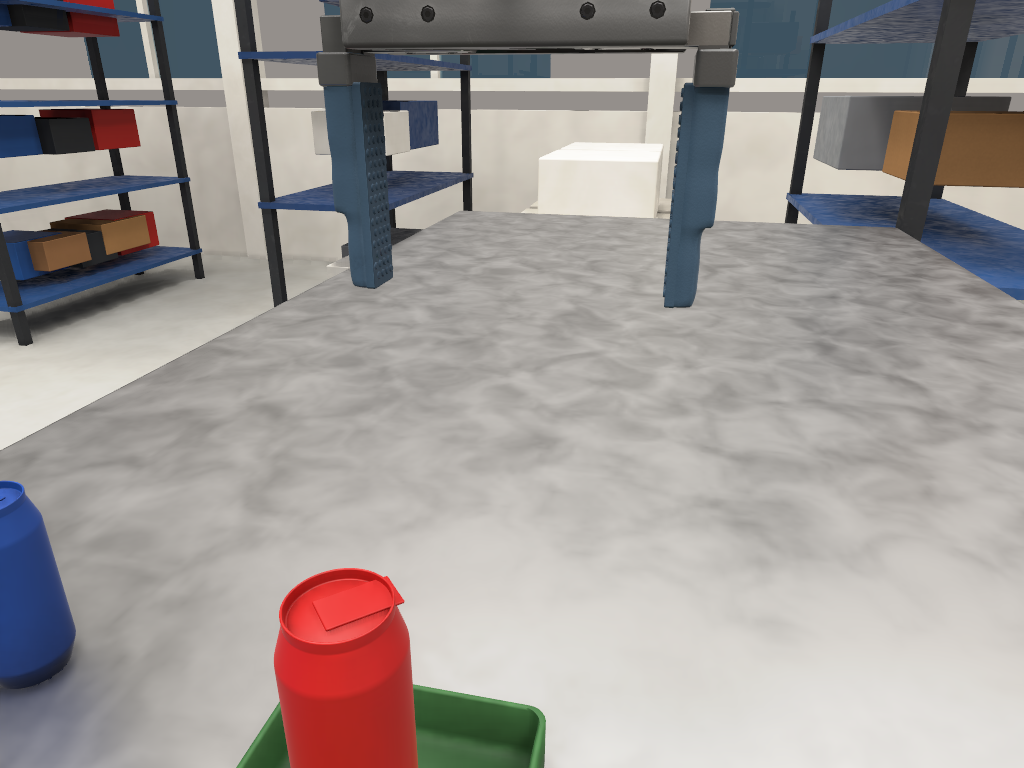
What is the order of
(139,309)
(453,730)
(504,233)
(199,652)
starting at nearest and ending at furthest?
(453,730) → (199,652) → (504,233) → (139,309)

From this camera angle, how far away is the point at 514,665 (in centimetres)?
34.4

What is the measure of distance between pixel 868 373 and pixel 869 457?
19.8cm

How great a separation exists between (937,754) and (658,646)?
0.125 metres

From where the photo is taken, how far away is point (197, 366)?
71.9 cm

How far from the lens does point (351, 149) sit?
0.253 meters

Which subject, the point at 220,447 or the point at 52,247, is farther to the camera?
the point at 52,247

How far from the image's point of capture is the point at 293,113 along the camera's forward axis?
4.999 m

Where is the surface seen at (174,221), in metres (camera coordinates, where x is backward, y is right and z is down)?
(-5.536, -2.689, -1.295)

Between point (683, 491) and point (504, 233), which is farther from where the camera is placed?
point (504, 233)

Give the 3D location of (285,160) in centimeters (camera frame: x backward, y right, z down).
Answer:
(-514.5, -167.7, -165.5)

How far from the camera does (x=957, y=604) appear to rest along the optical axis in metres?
0.387

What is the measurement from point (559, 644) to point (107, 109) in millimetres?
4787

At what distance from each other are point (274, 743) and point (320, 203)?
2.839 m

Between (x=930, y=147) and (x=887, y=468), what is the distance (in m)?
1.231

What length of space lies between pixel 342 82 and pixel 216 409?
448 millimetres

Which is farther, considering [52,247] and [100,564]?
[52,247]

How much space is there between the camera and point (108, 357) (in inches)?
133.70

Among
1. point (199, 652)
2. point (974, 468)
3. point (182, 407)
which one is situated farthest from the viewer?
point (182, 407)

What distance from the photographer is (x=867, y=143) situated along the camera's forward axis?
7.187 ft

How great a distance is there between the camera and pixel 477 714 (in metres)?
0.292

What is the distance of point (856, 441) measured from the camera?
1.867 ft

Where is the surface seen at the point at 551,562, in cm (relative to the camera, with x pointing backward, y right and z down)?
(-42.0, 2.4, 10.8)
